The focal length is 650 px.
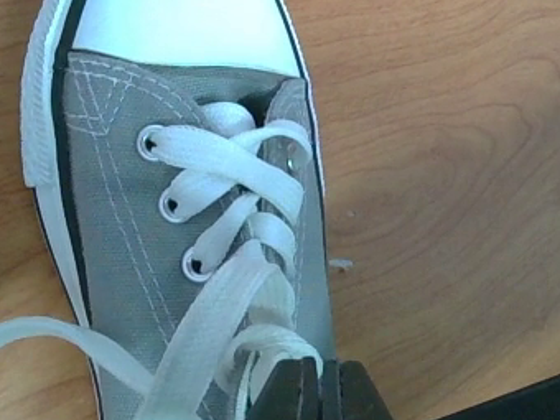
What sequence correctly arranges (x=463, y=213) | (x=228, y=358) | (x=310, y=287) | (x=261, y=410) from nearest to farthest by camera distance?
(x=261, y=410), (x=228, y=358), (x=310, y=287), (x=463, y=213)

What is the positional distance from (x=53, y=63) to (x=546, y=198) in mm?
235

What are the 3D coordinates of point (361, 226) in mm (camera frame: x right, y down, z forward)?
(32, 6, 248)

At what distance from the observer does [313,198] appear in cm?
19.1

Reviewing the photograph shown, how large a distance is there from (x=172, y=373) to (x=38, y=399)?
0.070 meters

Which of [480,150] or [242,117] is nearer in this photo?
[242,117]

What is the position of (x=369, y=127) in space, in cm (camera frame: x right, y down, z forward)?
(3.6, -3.3, 25.6)

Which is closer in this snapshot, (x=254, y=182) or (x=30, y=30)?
(x=254, y=182)

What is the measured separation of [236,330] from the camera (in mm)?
141

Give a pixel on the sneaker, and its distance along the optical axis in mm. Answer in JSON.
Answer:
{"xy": [117, 190], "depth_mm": 161}

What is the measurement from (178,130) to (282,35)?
0.185ft

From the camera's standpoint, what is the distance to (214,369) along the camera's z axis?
0.137 metres

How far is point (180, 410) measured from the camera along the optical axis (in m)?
0.134

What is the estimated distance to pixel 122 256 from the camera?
6.29 inches

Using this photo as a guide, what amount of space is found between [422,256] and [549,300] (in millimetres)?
81

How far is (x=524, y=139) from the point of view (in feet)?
0.995

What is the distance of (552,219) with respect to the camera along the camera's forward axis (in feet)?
1.004

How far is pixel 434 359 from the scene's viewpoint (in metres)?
0.259
